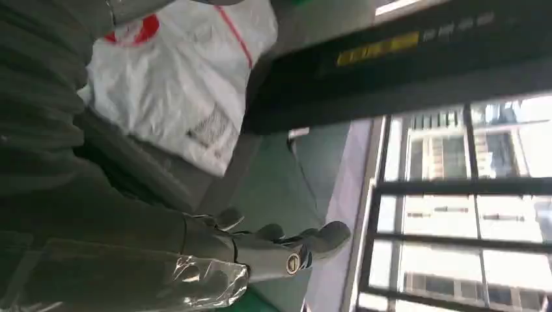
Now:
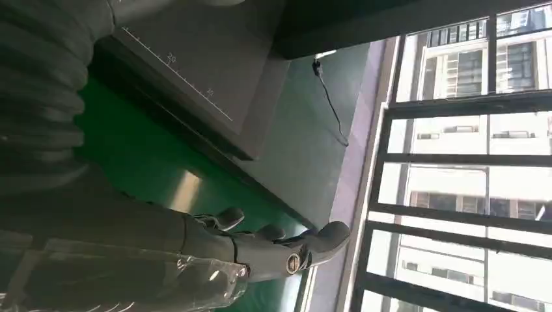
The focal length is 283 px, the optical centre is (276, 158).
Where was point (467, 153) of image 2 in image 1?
[458, 235]
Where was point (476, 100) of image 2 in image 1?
[462, 182]
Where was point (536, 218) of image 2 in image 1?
[541, 310]
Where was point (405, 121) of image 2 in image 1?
[394, 199]
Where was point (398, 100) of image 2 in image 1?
[386, 178]
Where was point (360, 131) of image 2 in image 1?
[349, 207]
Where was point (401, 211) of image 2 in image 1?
[395, 296]
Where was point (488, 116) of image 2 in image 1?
[476, 198]
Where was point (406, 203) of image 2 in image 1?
[400, 289]
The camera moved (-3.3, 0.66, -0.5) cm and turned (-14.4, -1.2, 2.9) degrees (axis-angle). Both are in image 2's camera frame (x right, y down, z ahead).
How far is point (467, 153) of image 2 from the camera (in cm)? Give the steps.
Same point in image 1: (458, 235)
Lens distortion: small
Without the rotation = (458, 235) rotated by (14.4, 1.2, -2.9) degrees = (462, 153)
Parallax in x = 462 - 467 = -5 px, too small to triangulate
Depth by eye ≈ 201.0 cm
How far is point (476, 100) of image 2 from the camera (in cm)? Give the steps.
Same point in image 1: (462, 182)
Lens distortion: small
Without the rotation = (462, 182) rotated by (14.4, 1.2, -2.9) degrees = (473, 100)
Parallax in x = 473 - 476 = -3 px, too small to triangulate
Depth by eye ≈ 197.7 cm
